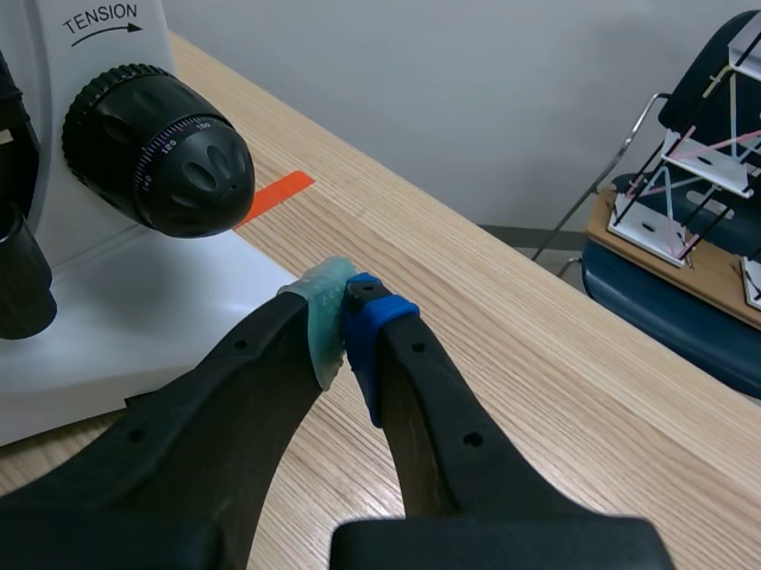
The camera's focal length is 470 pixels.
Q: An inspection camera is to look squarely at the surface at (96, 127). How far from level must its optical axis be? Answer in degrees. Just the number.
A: 34
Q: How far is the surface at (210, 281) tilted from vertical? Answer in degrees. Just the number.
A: 76
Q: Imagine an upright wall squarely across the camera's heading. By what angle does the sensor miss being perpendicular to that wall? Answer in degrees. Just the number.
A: 42
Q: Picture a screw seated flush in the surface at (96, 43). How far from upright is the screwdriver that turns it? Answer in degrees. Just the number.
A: 78
